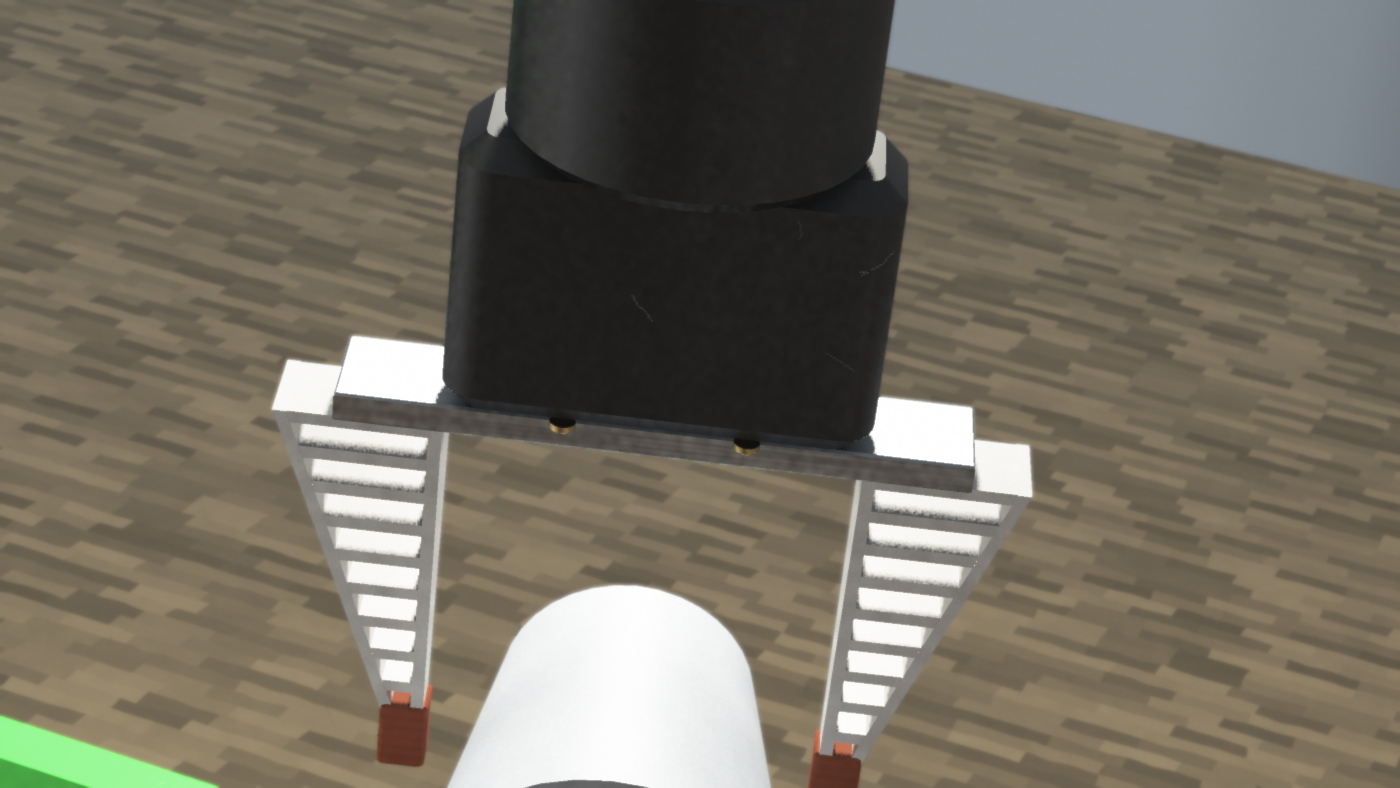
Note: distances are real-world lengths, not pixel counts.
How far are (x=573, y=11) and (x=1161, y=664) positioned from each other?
2.981 meters

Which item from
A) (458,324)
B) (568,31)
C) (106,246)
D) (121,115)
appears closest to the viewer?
(568,31)

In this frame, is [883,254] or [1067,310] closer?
[883,254]

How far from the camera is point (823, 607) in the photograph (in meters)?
3.509

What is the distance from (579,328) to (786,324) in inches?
1.46

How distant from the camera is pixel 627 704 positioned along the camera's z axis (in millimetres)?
654

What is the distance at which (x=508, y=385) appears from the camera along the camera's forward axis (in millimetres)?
614

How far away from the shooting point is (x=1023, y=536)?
372.0 centimetres

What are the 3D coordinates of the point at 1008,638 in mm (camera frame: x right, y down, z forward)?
(318, 252, 3496)

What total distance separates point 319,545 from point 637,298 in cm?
292.6

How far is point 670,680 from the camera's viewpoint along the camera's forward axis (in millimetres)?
668

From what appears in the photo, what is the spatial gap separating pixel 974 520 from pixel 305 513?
296.7cm

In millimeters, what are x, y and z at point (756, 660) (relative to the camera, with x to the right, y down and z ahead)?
(56, 266, 3388)

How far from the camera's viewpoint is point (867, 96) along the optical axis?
583 millimetres

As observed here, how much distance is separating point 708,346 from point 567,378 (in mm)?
27

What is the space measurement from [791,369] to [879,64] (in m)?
0.060

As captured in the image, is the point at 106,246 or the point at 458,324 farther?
the point at 106,246

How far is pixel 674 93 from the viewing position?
56.4 centimetres

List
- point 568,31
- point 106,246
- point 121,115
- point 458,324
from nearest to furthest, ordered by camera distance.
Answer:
point 568,31 → point 458,324 → point 106,246 → point 121,115

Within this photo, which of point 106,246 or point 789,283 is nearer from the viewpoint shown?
point 789,283

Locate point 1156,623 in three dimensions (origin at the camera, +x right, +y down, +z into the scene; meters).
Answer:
(0.480, 0.241, 3.568)

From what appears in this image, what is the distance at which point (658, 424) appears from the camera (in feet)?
2.030

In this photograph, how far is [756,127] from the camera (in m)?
0.568
